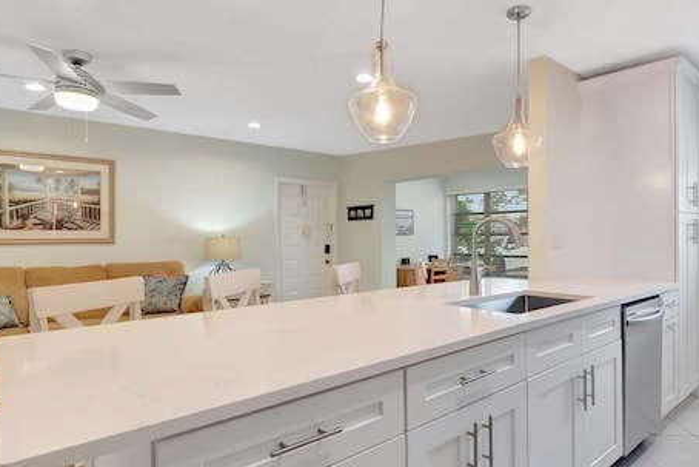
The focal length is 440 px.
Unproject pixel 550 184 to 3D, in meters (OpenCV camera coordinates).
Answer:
(1.36, -0.33, 2.87)

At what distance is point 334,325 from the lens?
1509 mm

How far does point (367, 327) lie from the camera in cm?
147

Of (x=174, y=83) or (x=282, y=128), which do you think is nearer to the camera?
(x=174, y=83)

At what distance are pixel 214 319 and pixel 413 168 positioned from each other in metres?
4.56

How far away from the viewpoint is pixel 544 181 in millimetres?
2852

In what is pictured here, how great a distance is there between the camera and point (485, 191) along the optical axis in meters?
7.86

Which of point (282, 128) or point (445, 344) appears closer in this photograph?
point (445, 344)

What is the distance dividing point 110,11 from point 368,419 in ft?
8.33

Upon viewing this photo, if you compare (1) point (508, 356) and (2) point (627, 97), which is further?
(2) point (627, 97)

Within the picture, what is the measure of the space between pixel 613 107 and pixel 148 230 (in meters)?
4.67

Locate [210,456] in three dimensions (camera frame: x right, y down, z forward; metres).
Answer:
(-0.25, 0.41, 0.82)

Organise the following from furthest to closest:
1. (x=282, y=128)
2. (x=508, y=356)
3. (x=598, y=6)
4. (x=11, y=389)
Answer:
(x=282, y=128) → (x=598, y=6) → (x=508, y=356) → (x=11, y=389)

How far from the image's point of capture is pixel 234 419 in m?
0.85

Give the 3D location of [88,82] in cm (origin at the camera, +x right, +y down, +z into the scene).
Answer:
(-158, -92, 285)

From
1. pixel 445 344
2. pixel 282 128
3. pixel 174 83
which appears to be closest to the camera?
pixel 445 344

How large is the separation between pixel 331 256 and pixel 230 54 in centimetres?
400

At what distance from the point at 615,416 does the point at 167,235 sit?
185 inches

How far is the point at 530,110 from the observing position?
2.93 meters

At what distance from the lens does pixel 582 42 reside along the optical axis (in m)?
2.65

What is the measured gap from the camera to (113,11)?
249 cm

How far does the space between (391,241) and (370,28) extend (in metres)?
4.00

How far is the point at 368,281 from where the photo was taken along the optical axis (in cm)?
632
